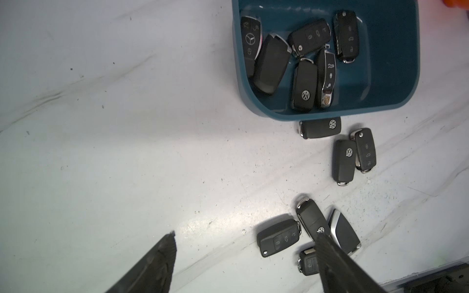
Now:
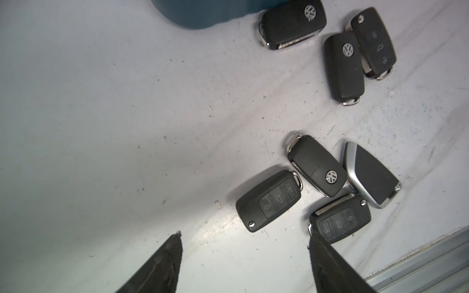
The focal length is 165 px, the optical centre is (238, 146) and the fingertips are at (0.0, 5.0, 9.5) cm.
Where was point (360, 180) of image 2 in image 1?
[337, 236]
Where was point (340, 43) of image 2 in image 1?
[345, 147]
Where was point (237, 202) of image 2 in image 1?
[257, 234]
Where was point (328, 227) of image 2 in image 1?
[311, 264]
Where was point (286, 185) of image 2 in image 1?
[292, 231]
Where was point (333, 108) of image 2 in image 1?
[331, 183]
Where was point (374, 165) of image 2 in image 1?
[347, 227]
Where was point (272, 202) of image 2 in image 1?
[281, 240]
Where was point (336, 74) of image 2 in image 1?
[338, 165]
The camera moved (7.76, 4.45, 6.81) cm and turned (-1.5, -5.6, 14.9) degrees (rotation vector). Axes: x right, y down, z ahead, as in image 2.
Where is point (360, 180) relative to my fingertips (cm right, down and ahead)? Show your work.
Match in image 1: (337, 236)
Lens distortion: small, but non-square pixels can throw off triangulation
Estimated depth ≈ 17.1 cm
Right of the camera ≈ 12.7 cm
Down from the camera ≈ 3.3 cm
From the fingertips = (right, down, depth) − fingertips = (12.7, 3.3, 17.1) − (0.0, 5.0, 9.5) = (12.7, -1.7, 7.6) cm
Would the fingertips close on that exact spot? no
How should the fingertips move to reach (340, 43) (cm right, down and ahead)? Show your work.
Match in image 1: (345, 147)
Lens distortion: small, but non-square pixels can throw off triangulation
Estimated depth ≈ 16.0 cm
Right of the camera ≈ 9.9 cm
Down from the camera ≈ -9.4 cm
From the fingertips = (right, down, depth) − fingertips = (9.9, -9.4, 16.0) − (0.0, 5.0, 9.5) = (9.9, -14.4, 6.5) cm
Would the fingertips close on that exact spot? no
